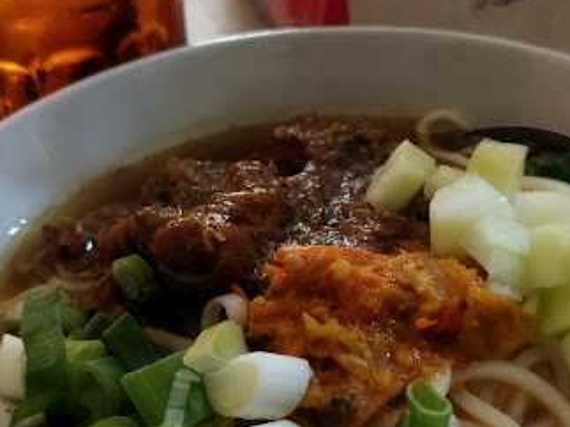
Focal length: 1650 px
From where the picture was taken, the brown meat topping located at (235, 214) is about 31.0 cm away.
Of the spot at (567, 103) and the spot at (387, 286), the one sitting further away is the spot at (567, 103).
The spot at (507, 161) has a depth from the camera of 31.8 cm.
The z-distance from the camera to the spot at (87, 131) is 33.1 cm.
